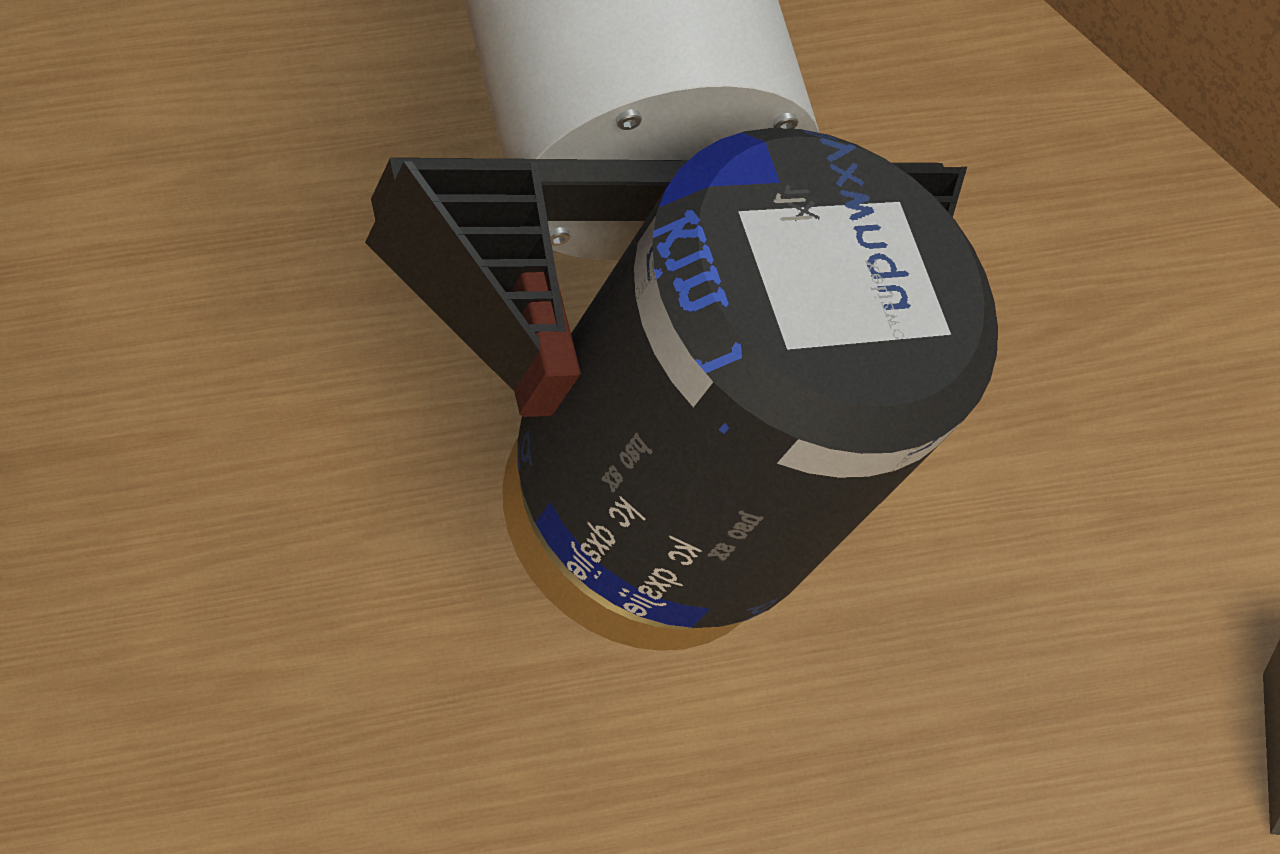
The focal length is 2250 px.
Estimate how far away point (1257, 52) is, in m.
0.66
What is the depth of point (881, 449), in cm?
38.3
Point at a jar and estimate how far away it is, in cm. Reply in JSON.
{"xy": [748, 388], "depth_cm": 37.7}
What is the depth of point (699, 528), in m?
0.41
